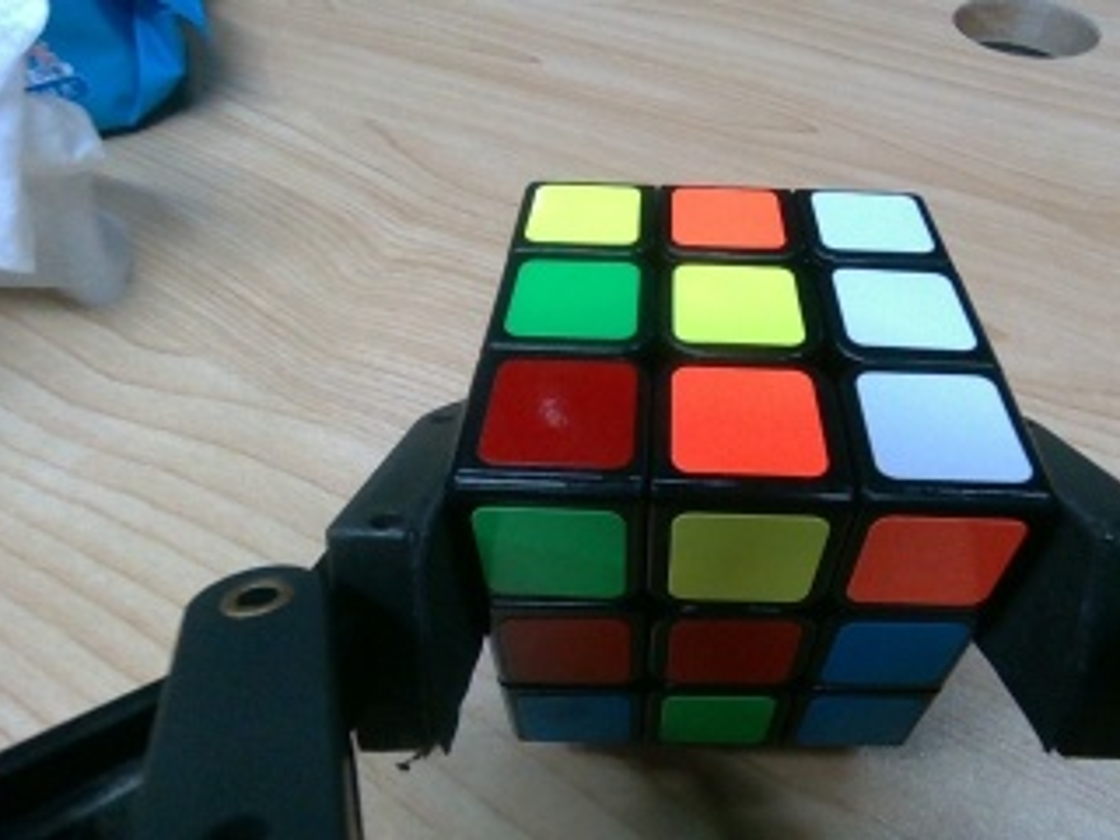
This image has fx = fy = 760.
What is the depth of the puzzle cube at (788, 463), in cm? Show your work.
Actual size: about 5.5 cm
Edge pixels: (456, 463), (1034, 463)
Apparent size = 1034 - 456 = 578 px
Distance = focal length * actual size / apparent size = 760 * 5.5 / 578 = 7.2 cm
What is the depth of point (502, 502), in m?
0.069
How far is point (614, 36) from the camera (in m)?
0.265
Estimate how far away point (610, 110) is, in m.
0.234
